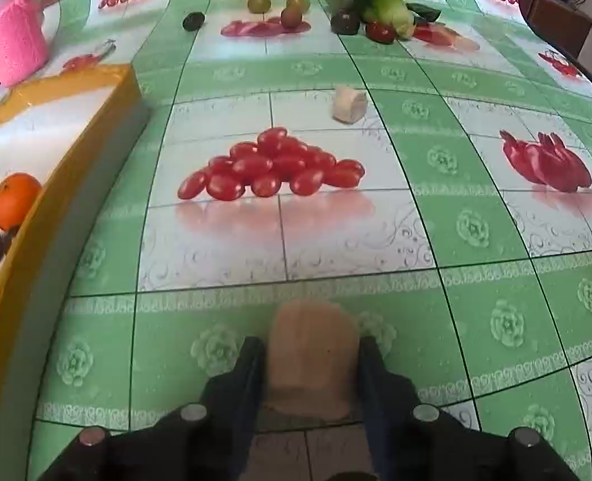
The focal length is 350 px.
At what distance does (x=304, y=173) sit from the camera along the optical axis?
17.6 centimetres

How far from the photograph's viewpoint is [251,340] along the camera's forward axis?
11.5cm

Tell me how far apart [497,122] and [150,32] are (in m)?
0.35

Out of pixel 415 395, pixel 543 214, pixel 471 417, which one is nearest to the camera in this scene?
pixel 415 395

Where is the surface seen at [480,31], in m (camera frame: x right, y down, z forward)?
(0.231, -0.271, 0.332)

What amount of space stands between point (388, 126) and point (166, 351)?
17.4 cm

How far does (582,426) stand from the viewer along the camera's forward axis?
98 mm

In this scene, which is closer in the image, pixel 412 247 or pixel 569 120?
pixel 412 247

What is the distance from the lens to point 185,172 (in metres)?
0.18

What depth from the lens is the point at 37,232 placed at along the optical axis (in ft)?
0.36

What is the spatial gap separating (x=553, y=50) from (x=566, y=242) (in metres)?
0.40

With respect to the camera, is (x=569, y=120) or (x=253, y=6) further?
(x=253, y=6)

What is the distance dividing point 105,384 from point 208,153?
0.429 ft

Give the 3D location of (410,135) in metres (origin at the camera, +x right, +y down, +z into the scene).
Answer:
(0.070, -0.065, 0.196)

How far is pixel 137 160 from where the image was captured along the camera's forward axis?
185mm

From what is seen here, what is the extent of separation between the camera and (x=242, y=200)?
0.17 m

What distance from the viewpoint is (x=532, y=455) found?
5.2cm

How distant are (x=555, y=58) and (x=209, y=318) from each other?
20.41 inches

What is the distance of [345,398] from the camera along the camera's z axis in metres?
0.10

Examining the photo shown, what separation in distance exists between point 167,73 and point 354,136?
0.17 m

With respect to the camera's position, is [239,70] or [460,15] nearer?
[239,70]

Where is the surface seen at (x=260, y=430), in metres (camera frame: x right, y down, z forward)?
(-0.013, 0.067, 0.109)

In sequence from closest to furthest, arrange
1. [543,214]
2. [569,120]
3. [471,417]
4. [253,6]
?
[471,417] → [543,214] → [569,120] → [253,6]
